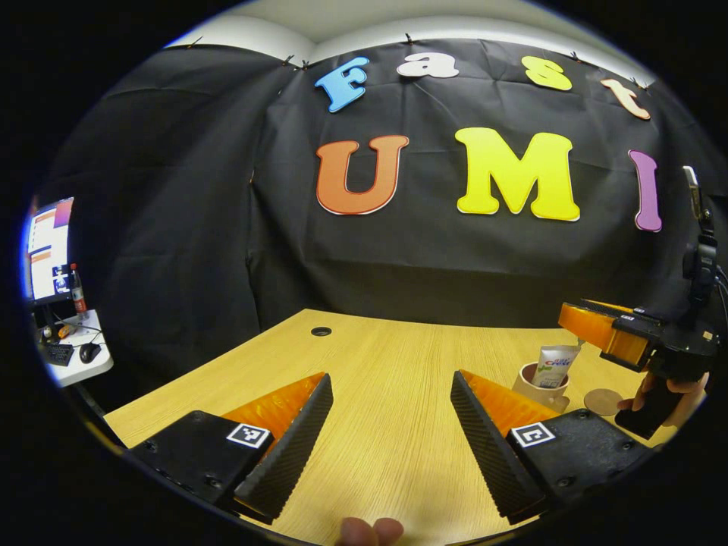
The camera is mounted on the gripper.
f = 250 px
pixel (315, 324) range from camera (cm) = 60.7
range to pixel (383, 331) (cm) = 56.4
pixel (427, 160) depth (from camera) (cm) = 58.0
